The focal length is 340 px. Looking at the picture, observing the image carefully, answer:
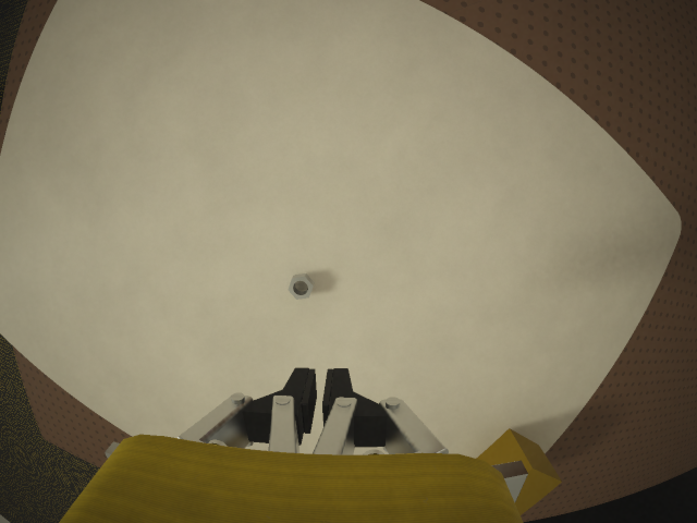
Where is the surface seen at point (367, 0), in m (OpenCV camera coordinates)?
(0.011, -0.150, 0.157)

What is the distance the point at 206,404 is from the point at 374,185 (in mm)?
190

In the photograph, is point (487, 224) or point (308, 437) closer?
point (487, 224)

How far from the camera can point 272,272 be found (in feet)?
0.64

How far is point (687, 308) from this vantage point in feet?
0.67

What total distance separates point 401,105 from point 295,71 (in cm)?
6.2

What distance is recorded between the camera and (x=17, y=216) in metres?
0.18

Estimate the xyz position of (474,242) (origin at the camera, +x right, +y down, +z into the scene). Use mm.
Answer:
(74, -11, 191)

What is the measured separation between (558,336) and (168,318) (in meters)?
0.27

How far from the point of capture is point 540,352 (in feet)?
0.69

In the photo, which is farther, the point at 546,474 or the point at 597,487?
the point at 597,487

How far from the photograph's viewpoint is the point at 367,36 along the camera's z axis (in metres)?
0.16

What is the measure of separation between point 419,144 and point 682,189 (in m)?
0.23

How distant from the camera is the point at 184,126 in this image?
0.17 meters

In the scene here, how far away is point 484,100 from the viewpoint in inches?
6.74

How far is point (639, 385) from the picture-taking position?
22.3 centimetres

